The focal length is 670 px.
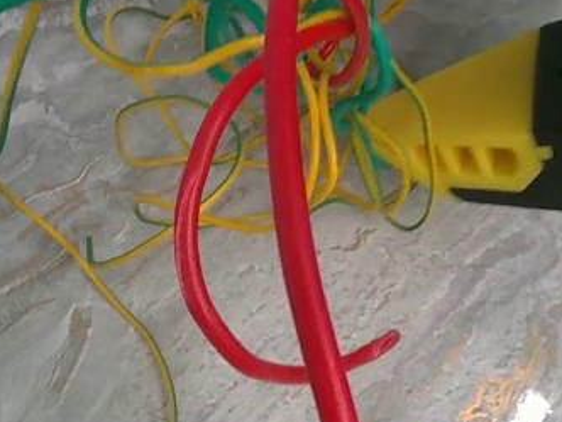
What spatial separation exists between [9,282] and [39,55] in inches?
2.92

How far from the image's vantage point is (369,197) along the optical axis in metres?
0.219

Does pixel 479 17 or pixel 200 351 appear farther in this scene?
pixel 479 17

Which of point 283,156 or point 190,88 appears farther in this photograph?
point 190,88

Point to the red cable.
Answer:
[310,316]

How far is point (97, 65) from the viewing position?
0.224 m

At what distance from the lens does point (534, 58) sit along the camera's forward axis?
0.596 ft

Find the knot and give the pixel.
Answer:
[300,78]

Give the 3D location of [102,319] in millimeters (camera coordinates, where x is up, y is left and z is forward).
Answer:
(-31, 51, 196)

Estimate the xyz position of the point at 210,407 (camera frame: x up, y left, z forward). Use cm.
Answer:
(-5.6, 2.0, 19.1)

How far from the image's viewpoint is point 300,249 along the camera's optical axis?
0.176ft

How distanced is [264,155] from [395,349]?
2.96 inches

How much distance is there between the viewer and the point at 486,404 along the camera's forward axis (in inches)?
7.91

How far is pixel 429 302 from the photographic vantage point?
0.689 ft

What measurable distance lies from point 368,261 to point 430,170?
40 millimetres

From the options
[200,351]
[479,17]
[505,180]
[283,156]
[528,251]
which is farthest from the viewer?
[479,17]

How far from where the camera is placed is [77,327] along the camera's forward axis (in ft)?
0.637

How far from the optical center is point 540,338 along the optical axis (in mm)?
211

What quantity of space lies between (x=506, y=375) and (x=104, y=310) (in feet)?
0.411
